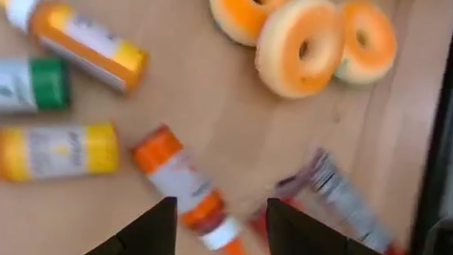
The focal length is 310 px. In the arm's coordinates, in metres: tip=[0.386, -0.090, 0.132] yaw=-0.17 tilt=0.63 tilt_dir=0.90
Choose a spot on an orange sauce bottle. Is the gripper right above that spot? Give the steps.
Orange sauce bottle: pixel (187, 192)
Spot straight below the gripper: (147, 215)
Error right in the picture ≈ 0.022 m
Error up in the picture ≈ 0.016 m
Picture right, in the arm's axes = (cos(yaw), sin(yaw)) = (cos(-0.17), sin(-0.17)) = (0.986, -0.169)
Picture up, in the arm's axes = (-sin(yaw), cos(yaw)) = (0.169, 0.986)
Move = error right × picture right + error up × picture up = 0.022 × (0.986, -0.169) + 0.016 × (0.169, 0.986) = (0.024, 0.012) m
New position = tip + move = (0.386, -0.090) + (0.024, 0.012) = (0.410, -0.078) m
Length of the move = √(0.024² + 0.012²) = 0.027 m
Lined up (within 0.02 m)? 0.027 ≥ 0.02, so no
